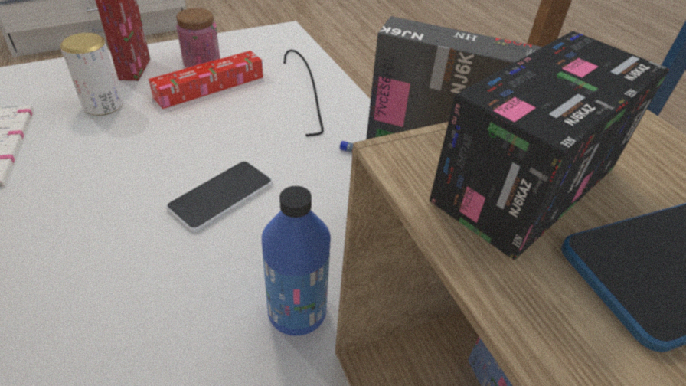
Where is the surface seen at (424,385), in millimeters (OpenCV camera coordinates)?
(86, 203, 518)

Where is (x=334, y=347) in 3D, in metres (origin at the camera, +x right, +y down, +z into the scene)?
(-0.009, 0.173, 0.552)

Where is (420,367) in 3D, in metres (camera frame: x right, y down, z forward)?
(0.084, 0.189, 0.533)

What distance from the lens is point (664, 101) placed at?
5.846ft

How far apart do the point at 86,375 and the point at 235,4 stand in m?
2.54

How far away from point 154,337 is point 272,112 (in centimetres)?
45.8

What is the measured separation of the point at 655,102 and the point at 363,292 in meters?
1.74

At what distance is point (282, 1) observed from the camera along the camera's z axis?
277.3 centimetres

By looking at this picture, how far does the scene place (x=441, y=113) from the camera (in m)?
0.52

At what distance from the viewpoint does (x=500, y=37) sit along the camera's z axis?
2.60 metres

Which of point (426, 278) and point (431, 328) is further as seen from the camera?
point (431, 328)

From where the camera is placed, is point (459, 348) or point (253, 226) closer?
point (459, 348)

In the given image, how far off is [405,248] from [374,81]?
18.3 centimetres

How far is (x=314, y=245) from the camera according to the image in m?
0.47

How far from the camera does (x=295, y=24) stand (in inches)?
45.07

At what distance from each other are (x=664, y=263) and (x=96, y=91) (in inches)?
32.25

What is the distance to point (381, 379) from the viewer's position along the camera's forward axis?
520 millimetres

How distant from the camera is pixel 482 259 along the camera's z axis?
0.905 feet

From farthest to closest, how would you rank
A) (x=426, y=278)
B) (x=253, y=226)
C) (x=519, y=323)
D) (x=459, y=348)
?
(x=253, y=226) > (x=459, y=348) > (x=426, y=278) > (x=519, y=323)

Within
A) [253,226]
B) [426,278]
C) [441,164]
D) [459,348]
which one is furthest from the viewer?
[253,226]

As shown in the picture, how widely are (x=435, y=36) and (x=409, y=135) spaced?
0.17 meters

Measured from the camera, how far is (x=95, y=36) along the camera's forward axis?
31.26 inches
